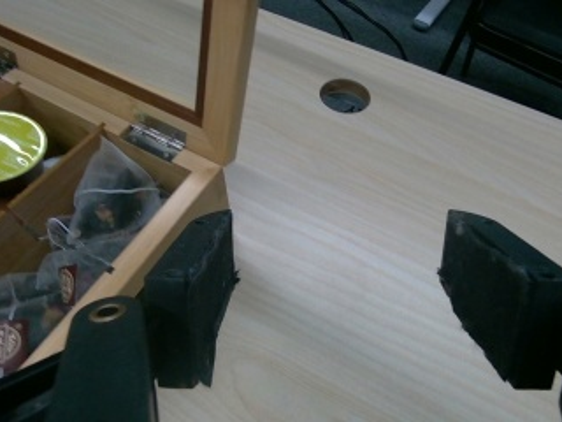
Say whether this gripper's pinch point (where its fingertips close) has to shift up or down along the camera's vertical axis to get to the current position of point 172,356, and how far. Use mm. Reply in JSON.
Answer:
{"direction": "down", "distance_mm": 19}

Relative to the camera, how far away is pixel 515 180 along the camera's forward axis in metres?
0.32

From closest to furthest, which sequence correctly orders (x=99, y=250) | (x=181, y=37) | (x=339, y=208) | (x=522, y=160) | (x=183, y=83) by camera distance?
(x=99, y=250) < (x=339, y=208) < (x=522, y=160) < (x=183, y=83) < (x=181, y=37)

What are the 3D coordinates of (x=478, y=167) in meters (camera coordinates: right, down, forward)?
(0.174, -0.038, 0.324)

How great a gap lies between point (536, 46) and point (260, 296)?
905 millimetres

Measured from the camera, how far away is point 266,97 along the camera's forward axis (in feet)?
1.19

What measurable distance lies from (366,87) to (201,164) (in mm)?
223

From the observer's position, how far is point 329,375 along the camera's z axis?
23.2 centimetres

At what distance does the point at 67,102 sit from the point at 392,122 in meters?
0.26

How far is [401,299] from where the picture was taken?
0.849 feet

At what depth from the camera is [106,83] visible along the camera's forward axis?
0.779 ft

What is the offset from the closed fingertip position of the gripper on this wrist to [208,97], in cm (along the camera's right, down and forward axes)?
(-5.5, -6.7, 9.6)

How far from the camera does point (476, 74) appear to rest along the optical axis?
137.0cm

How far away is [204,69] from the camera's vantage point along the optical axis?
7.86 inches

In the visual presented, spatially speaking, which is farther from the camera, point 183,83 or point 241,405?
point 183,83

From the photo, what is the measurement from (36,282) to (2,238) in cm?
2.9

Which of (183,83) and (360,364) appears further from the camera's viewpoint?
(183,83)

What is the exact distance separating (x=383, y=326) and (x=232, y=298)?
0.10 meters

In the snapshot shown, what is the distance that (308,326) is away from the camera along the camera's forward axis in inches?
9.79

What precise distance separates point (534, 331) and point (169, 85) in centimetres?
36.5

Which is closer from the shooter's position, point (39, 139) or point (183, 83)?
point (39, 139)

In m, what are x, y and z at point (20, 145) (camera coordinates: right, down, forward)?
(-0.152, -0.039, 0.232)

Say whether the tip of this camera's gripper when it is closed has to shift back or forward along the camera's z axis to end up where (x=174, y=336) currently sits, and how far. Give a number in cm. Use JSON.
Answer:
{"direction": "back", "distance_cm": 4.3}

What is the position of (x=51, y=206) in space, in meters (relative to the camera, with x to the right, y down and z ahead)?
(-0.131, -0.003, 0.227)

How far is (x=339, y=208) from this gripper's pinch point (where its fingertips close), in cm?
18.9

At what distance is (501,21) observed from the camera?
0.84m

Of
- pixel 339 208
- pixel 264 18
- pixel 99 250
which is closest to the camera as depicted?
pixel 99 250
